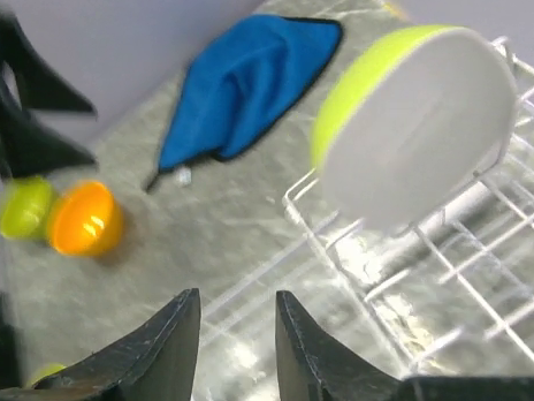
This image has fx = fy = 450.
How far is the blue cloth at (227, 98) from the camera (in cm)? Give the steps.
Real span ≈ 31.0 cm
Opposite edges: (158, 168), (307, 18)
Apparent span = √((307 - 158)² + (168 - 18)²) = 211 px
Distance from the camera = focal length × real span / apparent span = 450 × 31.0 / 211 = 66.1 cm
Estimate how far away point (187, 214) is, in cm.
62.3
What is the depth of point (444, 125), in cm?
22.3
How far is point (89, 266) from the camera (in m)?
0.674
